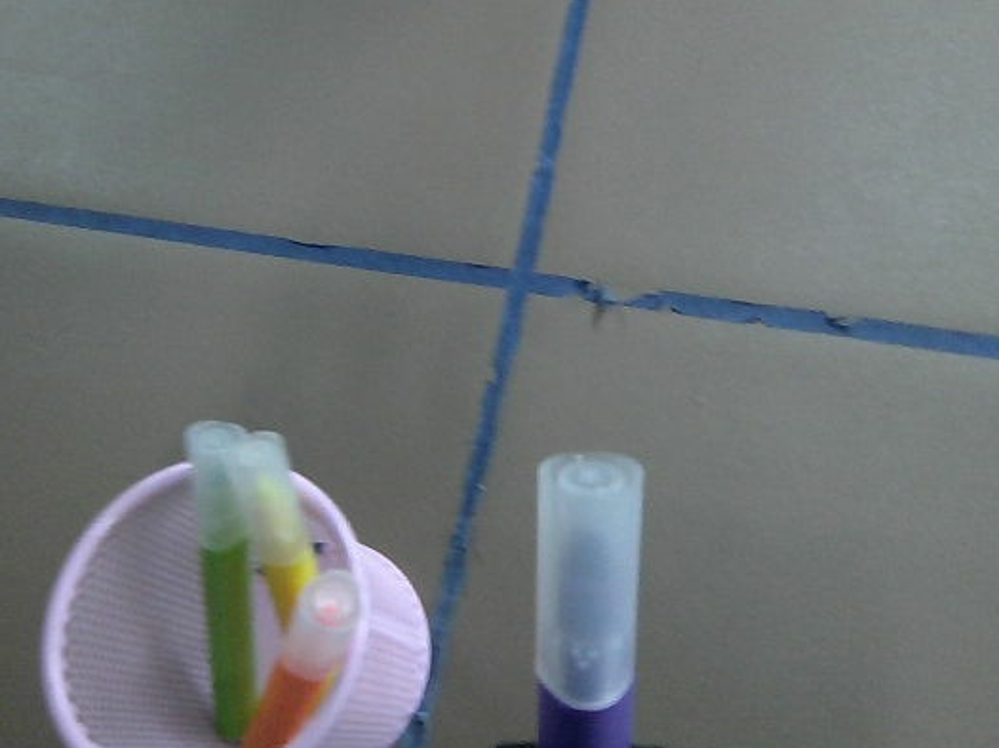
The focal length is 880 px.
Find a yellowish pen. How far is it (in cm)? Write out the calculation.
Pixel: (259, 457)
Opposite edges: (252, 435), (298, 599)
Apparent span = √((298 - 252)² + (599 - 435)²) = 170 px
Real span ≈ 4.7 cm
Distance from the camera = focal length × real span / apparent span = 880 × 4.7 / 170 = 24.3 cm
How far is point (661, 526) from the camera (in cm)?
32.9
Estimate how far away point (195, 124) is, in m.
0.442
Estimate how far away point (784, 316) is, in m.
0.358
